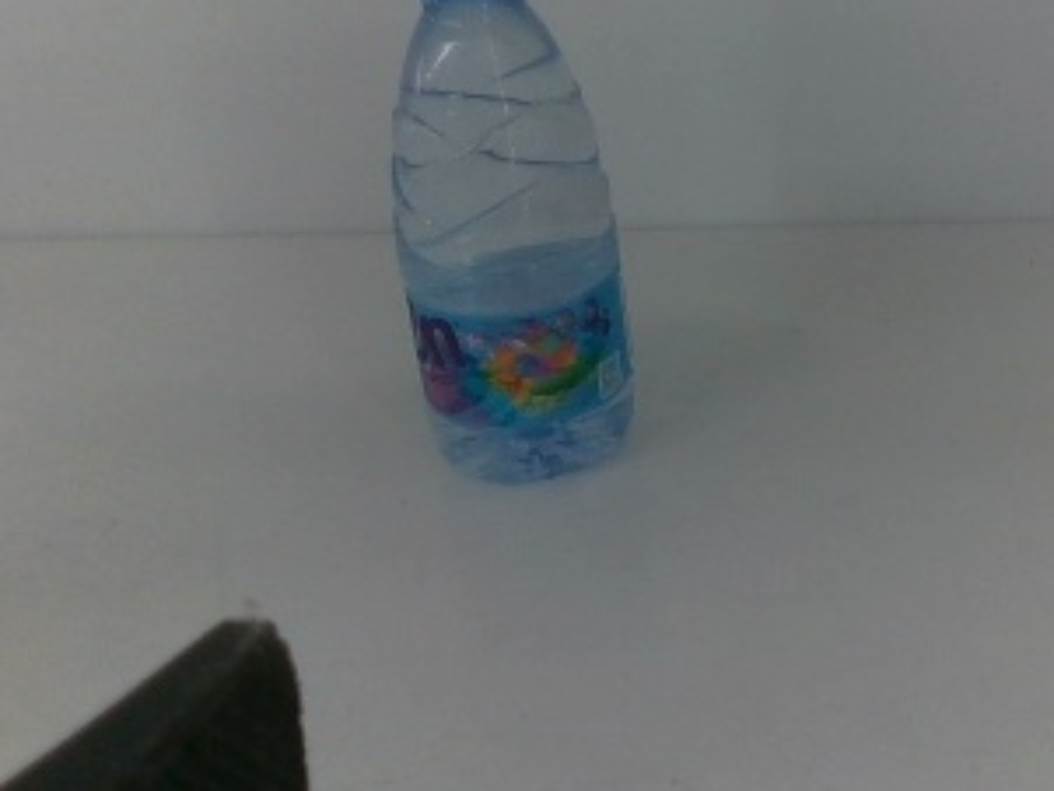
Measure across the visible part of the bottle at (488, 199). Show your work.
Physical size ≈ 6.1 cm
Opposite edges: (395, 215), (602, 180)
Size in pixels = sqrt((602 - 395)^2 + (215 - 180)^2) = 210 px
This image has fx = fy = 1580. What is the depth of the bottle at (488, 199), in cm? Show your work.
Distance = focal length * physical size / size in pixels = 1580 * 6.1 / 210 = 45.9 cm
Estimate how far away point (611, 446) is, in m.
0.494
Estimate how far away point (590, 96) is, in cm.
63.9
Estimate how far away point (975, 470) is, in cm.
47.7
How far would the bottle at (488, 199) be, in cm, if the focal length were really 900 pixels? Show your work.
Distance = focal length * physical size / size in pixels = 900 * 6.1 / 210 = 26.1 cm
